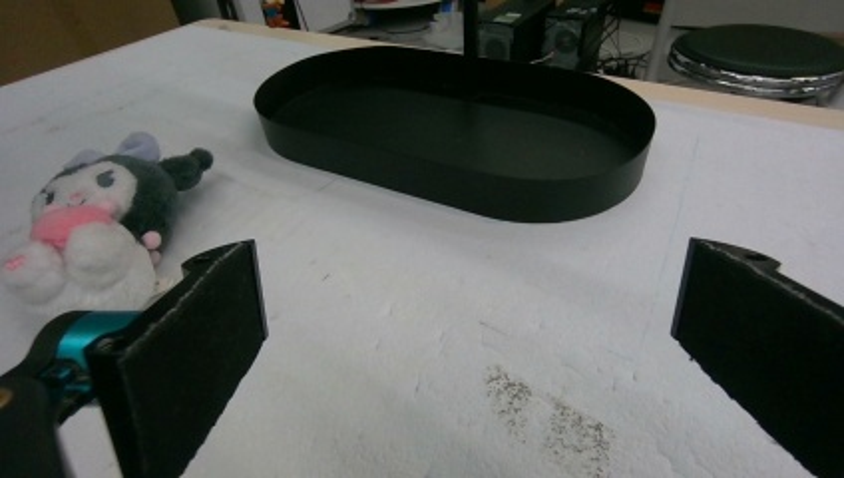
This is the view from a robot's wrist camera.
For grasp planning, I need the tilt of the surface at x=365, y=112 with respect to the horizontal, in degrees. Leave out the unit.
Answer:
1
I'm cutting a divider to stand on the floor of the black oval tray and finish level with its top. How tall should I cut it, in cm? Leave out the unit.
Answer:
2.8
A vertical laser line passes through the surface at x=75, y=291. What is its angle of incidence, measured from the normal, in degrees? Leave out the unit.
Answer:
63
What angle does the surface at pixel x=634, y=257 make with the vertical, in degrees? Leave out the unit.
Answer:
90
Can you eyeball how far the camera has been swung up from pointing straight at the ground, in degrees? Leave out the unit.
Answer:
48
